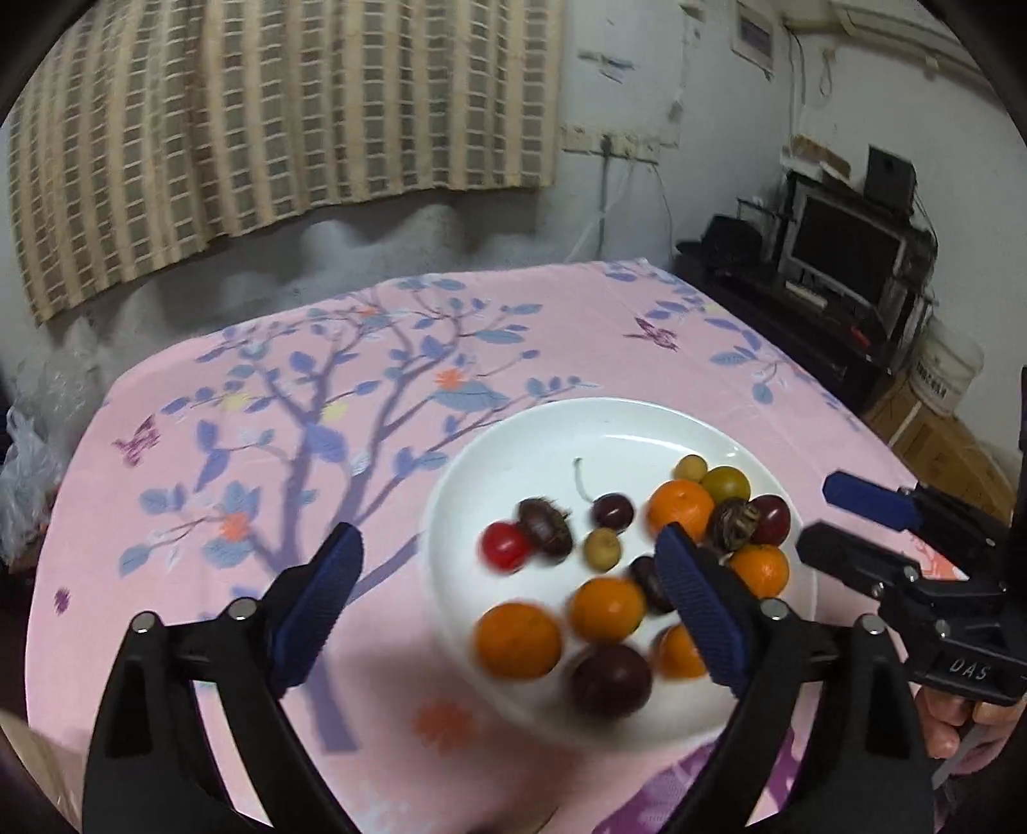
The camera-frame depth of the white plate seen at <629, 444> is 30.0 cm.
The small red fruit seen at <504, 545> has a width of 3.0 cm.
